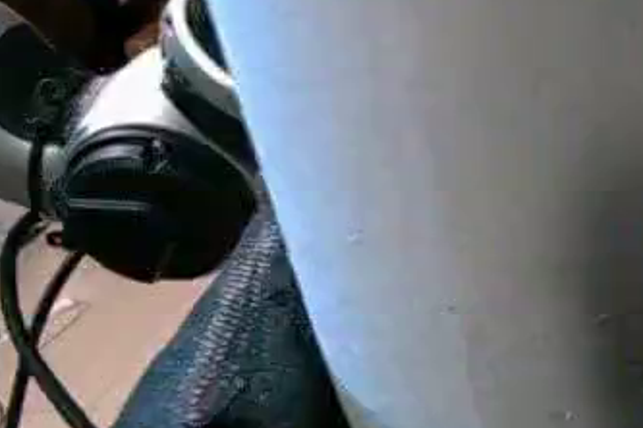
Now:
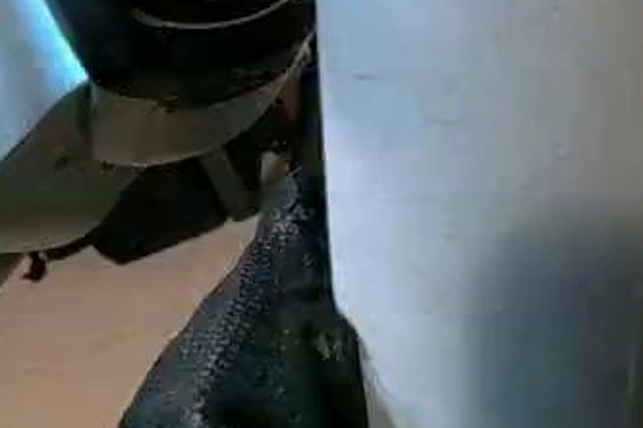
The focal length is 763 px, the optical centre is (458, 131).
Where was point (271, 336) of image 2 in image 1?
on the gripper
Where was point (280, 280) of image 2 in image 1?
on the gripper
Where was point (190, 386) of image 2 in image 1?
on the gripper
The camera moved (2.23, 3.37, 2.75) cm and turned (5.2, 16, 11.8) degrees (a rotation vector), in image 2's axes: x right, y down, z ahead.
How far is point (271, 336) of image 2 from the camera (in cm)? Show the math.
Same point in image 1: it moves with the camera, so can't triangulate
Depth by eye ≈ 7.4 cm
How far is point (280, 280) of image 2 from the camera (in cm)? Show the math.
Same point in image 1: it moves with the camera, so can't triangulate
Depth by eye ≈ 8.0 cm
